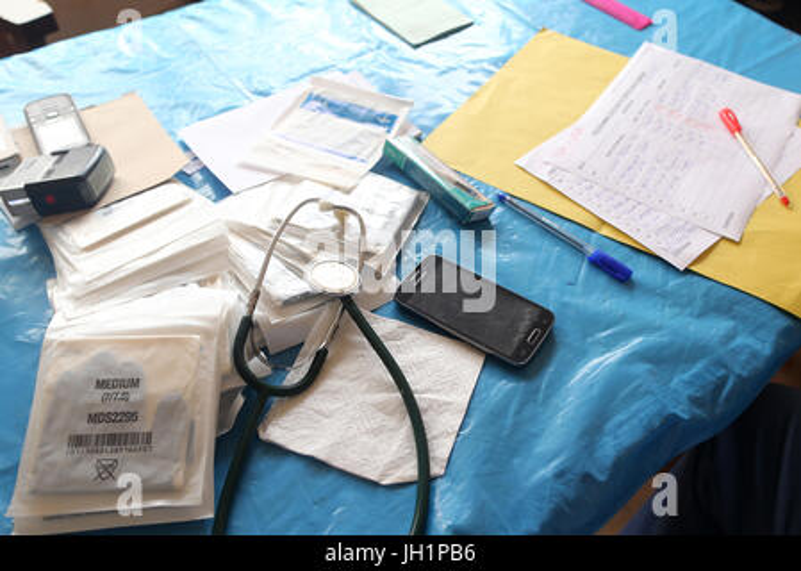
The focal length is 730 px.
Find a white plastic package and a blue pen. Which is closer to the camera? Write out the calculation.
White plastic package: pixel (125, 414), depth ≈ 52.7 cm
Blue pen: pixel (573, 241), depth ≈ 70.9 cm
Compare the depths: 52.7 < 70.9
Closer: white plastic package
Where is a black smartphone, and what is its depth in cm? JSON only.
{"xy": [475, 309], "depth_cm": 64.4}
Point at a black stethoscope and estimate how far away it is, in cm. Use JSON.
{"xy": [338, 291], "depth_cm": 60.4}
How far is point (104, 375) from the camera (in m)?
0.533
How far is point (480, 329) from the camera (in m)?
0.631
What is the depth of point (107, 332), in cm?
55.2
